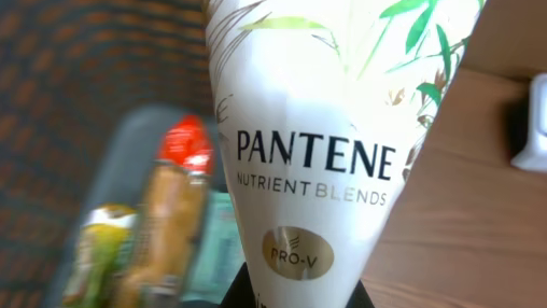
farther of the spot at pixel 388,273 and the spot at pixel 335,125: The spot at pixel 388,273.
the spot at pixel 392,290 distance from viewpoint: 45.1 cm.
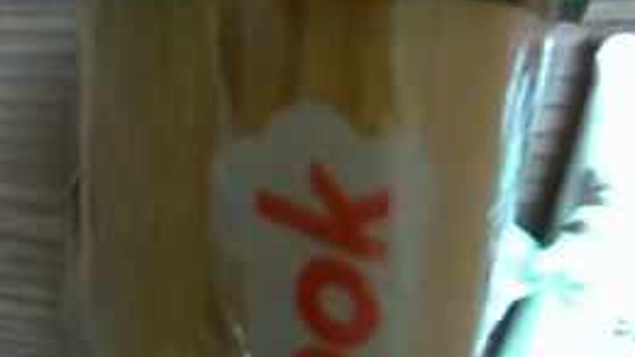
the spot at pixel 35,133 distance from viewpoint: 20.3 cm.
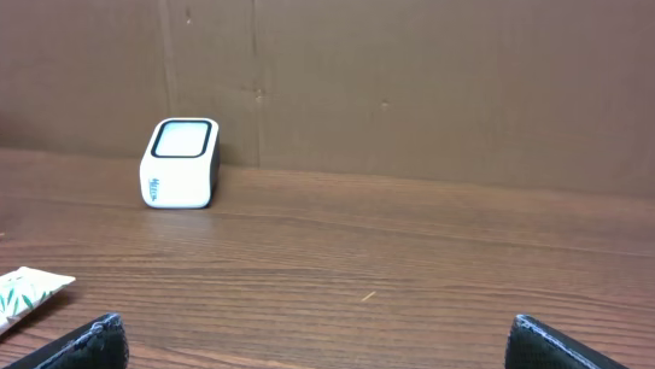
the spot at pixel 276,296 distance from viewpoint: 37.2 cm.
